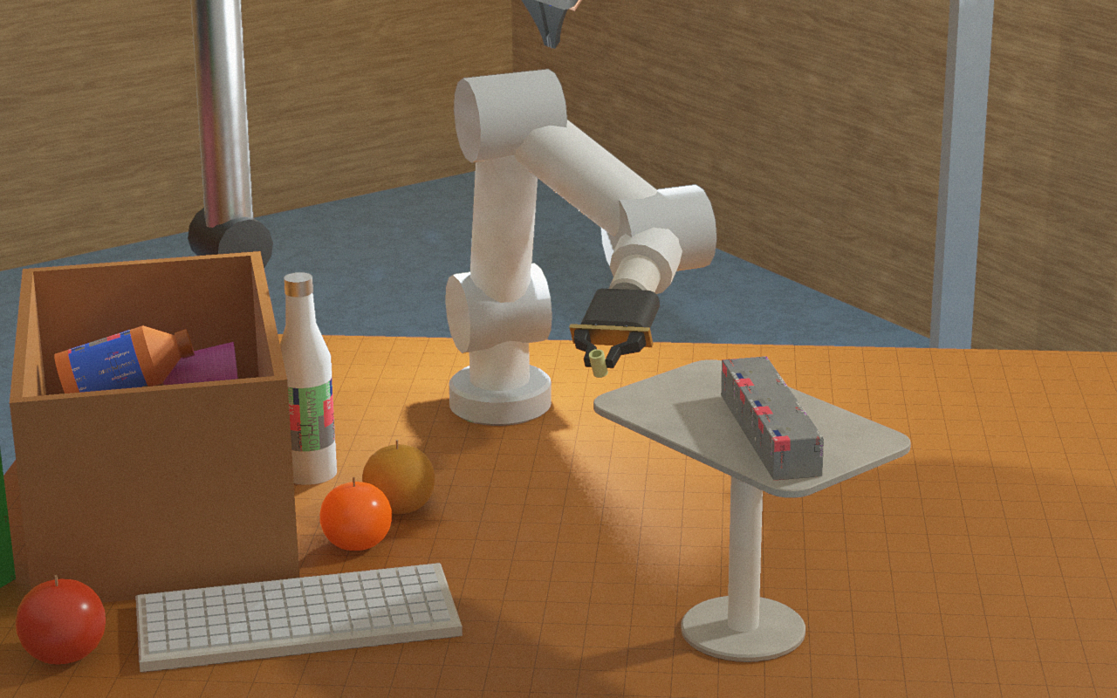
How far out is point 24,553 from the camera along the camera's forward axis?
2198mm

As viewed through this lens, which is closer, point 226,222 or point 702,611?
point 702,611

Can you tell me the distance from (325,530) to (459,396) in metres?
0.362

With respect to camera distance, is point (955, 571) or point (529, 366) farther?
point (529, 366)

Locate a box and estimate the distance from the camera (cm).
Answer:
(771,419), 186.0 cm

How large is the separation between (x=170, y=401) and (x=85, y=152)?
3711mm

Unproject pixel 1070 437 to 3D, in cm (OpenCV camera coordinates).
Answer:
(58.4, 10.1, 243.8)

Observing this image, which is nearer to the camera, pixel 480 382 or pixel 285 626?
pixel 285 626

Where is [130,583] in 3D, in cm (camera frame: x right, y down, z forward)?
(-42.0, 23.0, 209.7)

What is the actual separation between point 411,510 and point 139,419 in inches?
13.59

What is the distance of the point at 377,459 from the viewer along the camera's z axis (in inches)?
88.50

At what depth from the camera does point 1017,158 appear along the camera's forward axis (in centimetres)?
469.1

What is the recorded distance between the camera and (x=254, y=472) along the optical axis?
2.080m

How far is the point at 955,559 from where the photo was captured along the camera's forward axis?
7.101 feet

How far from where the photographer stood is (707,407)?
197.9cm

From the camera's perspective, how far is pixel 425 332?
5.127 meters

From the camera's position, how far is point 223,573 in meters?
2.113

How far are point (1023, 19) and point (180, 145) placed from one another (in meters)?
2.334
